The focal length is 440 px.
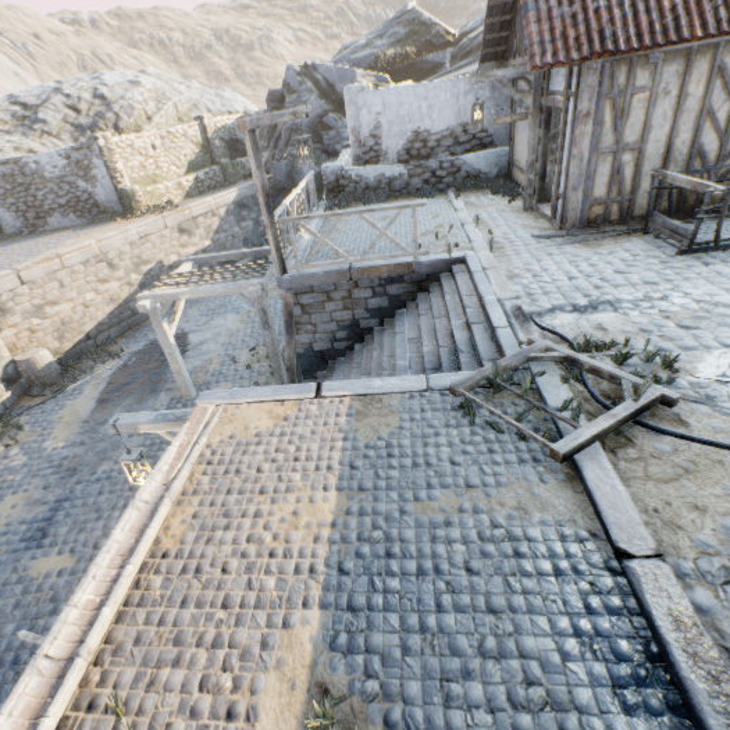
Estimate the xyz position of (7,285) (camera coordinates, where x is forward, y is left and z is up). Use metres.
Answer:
(13.34, 11.14, 2.44)

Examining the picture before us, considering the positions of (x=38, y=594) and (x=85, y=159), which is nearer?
(x=38, y=594)

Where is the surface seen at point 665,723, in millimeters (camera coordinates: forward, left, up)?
(2457, -1663, -2002)

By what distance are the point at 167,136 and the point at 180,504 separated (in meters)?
22.3

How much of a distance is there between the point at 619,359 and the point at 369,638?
4.23m

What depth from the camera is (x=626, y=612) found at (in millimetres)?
2999

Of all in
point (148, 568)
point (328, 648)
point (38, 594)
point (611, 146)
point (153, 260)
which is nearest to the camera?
point (328, 648)

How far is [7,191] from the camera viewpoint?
18886 millimetres

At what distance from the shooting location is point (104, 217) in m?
19.4

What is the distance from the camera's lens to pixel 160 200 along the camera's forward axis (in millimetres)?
20468

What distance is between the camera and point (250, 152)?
8.59m

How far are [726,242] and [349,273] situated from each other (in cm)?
652

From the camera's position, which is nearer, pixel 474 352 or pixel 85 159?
pixel 474 352

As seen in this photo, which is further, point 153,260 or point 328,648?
point 153,260

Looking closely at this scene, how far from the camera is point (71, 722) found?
8.80 ft

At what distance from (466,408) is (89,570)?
12.8ft

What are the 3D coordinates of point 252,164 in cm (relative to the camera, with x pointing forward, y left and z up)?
(874, 221, 383)

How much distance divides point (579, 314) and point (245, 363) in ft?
31.8

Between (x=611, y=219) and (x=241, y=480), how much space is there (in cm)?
894

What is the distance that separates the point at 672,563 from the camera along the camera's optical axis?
3237 millimetres

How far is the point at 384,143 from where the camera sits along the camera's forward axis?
1506 cm

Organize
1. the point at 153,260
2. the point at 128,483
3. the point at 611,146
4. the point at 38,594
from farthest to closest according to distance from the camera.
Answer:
the point at 153,260
the point at 128,483
the point at 611,146
the point at 38,594

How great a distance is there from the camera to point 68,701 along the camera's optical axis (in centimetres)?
277
